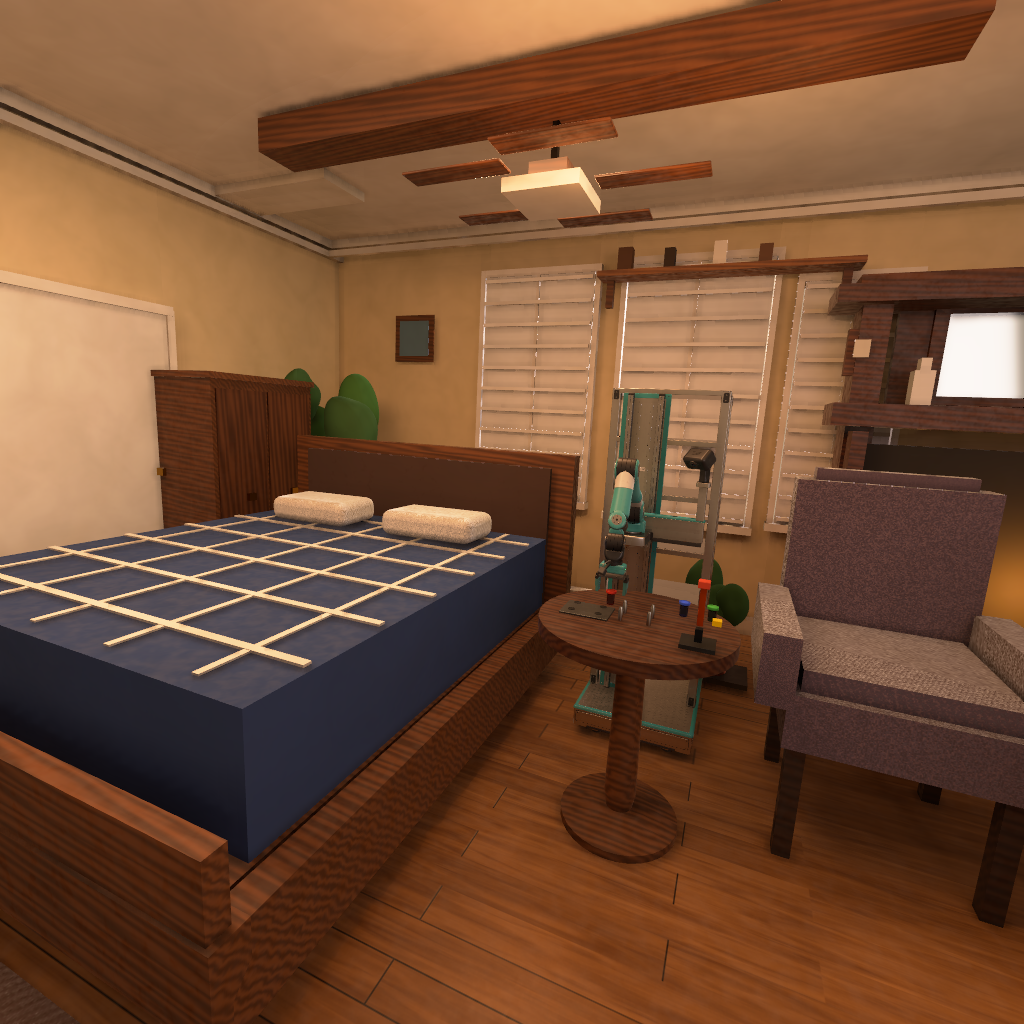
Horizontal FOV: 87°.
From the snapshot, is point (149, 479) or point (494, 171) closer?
point (494, 171)

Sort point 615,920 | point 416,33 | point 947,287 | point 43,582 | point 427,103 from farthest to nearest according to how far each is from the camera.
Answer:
point 947,287 → point 427,103 → point 416,33 → point 43,582 → point 615,920

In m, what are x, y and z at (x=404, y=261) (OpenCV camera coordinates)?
(-0.957, -2.230, 4.749)

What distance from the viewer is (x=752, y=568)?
3.97 metres

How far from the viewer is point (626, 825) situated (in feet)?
6.37

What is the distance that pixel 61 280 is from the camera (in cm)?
304.4

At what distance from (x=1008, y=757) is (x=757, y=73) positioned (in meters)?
2.49

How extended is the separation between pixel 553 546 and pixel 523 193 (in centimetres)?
180.5

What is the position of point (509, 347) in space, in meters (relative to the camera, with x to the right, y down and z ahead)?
(-0.020, -1.344, 4.358)

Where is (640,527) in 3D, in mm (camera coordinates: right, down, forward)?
(586, 71, 2433)

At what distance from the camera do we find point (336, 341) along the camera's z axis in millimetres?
5113

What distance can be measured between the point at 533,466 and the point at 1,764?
96.27 inches

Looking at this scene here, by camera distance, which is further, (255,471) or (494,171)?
(255,471)

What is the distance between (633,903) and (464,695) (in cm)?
86.8

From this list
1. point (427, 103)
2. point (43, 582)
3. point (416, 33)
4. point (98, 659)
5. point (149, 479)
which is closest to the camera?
point (98, 659)

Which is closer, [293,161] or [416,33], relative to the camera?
[416,33]

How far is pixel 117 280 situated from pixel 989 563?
187.40 inches

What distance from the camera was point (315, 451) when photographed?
3701 millimetres

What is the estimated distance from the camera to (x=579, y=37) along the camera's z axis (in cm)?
212.5

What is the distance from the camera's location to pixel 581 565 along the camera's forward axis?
14.755 feet

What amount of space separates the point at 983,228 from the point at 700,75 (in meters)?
2.41

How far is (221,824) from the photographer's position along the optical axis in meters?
1.29

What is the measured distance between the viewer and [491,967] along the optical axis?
1.47 m
